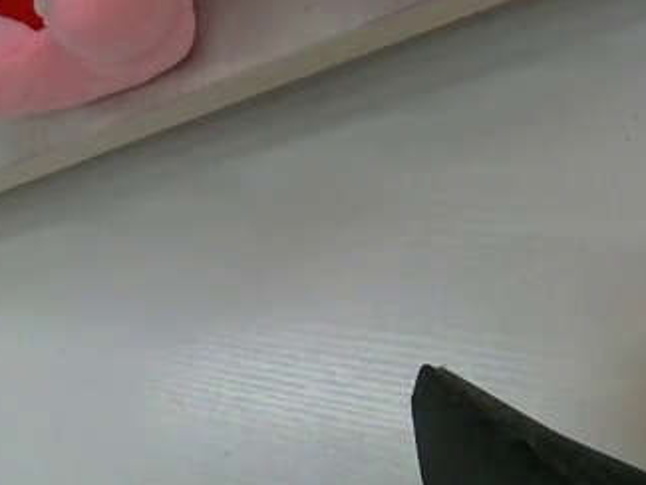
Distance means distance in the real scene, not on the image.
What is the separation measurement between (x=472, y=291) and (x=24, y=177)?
0.611 feet

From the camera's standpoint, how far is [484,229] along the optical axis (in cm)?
30.0

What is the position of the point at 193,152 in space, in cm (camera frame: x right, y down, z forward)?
(-5.9, -4.1, 35.8)

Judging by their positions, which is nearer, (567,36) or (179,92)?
(179,92)

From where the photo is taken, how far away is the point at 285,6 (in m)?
0.276

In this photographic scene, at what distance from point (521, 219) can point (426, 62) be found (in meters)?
0.077

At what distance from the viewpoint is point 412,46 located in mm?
332

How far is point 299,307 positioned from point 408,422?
0.063 metres

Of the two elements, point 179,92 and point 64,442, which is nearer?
point 179,92

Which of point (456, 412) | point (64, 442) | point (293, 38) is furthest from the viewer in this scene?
point (64, 442)

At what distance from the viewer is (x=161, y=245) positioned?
350 millimetres

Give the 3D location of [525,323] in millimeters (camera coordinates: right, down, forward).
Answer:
(70, 28, 285)

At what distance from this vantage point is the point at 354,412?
298mm

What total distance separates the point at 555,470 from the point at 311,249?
23.0 cm

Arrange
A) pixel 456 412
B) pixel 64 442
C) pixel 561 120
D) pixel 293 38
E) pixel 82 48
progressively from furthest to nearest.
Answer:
pixel 64 442 > pixel 561 120 > pixel 293 38 > pixel 82 48 > pixel 456 412

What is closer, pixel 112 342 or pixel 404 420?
pixel 404 420

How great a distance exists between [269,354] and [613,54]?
6.63 inches

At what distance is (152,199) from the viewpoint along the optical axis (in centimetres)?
35.9

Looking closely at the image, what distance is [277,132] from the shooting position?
34.4 cm

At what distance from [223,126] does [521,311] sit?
0.504 feet

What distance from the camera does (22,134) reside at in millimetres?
311

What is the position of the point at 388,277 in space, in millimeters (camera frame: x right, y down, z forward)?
(24, 14, 308)

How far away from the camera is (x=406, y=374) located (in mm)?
295
